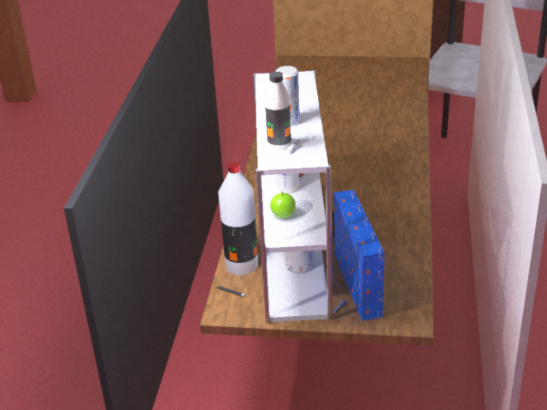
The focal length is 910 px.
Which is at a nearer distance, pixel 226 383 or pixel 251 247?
pixel 251 247

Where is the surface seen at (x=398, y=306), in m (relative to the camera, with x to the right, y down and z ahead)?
(0.309, 0.250, 2.251)

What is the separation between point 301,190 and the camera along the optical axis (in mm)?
2290

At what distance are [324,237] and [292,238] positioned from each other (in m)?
0.074

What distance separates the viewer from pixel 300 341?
120.49 inches

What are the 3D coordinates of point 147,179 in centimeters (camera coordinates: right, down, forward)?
(-37.1, -7.4, 268.1)

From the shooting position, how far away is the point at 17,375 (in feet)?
9.792

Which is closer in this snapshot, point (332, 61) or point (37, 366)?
point (37, 366)

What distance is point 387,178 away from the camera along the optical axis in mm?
2733

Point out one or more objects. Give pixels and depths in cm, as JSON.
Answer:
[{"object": "box", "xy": [359, 254], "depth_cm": 213.4}]

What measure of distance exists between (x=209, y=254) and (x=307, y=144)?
149.5 centimetres

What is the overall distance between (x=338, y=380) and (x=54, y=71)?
2.747m

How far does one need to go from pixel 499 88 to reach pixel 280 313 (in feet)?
3.329

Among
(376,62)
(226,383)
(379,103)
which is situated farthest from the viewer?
(376,62)

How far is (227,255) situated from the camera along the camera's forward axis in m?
2.362

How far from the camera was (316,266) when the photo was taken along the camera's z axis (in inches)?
93.35

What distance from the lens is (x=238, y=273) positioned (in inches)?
93.64

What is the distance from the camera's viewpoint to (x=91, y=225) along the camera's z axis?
86.40 inches
